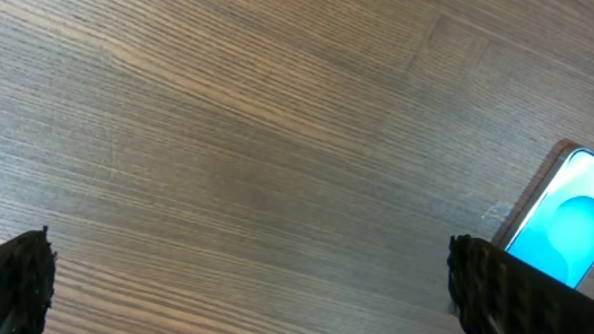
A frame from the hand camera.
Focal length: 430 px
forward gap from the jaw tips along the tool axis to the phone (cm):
15.7
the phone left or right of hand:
right
